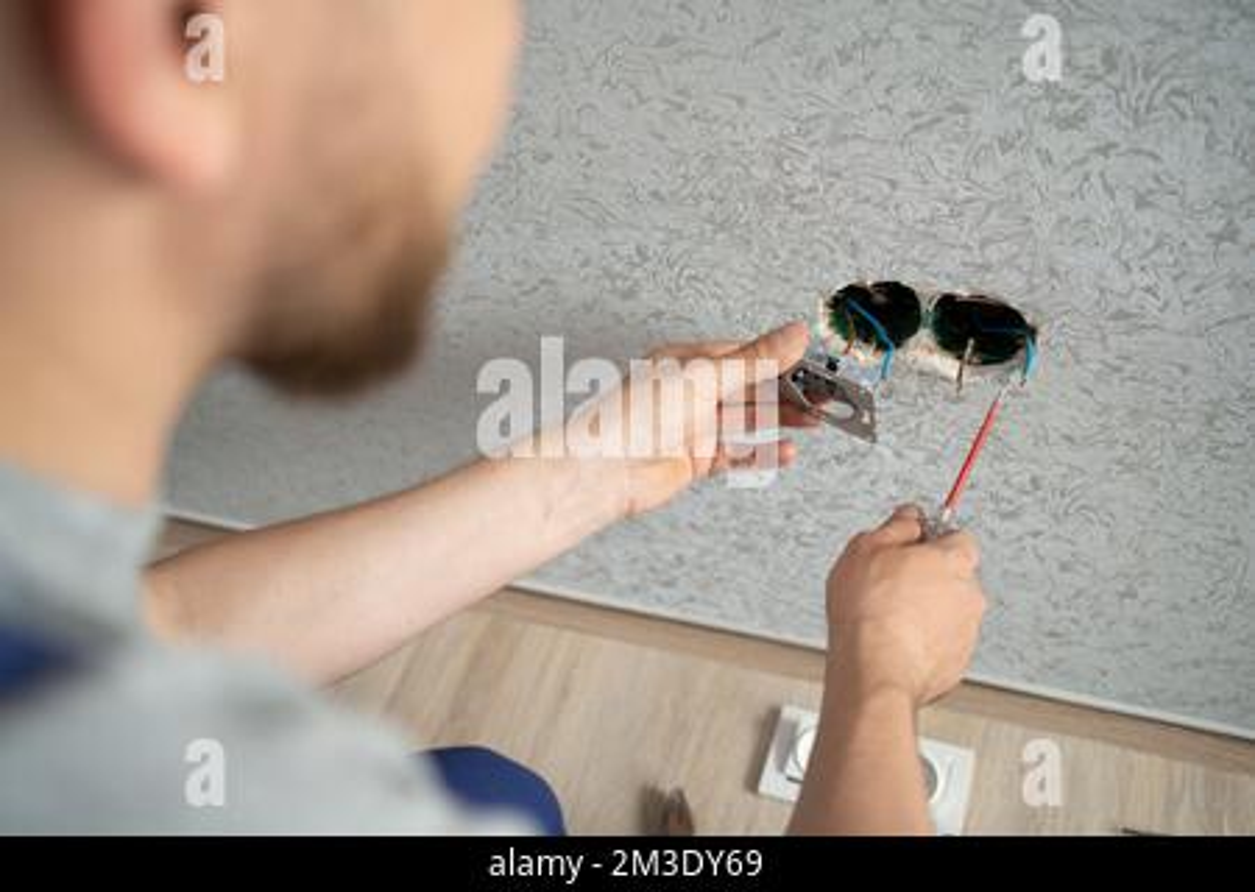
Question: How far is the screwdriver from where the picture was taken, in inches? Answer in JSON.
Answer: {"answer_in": 42.7}

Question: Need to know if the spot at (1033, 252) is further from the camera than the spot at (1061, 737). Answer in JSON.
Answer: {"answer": false}

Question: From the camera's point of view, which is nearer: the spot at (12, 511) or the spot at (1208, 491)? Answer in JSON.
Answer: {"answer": "spot at (12, 511)"}

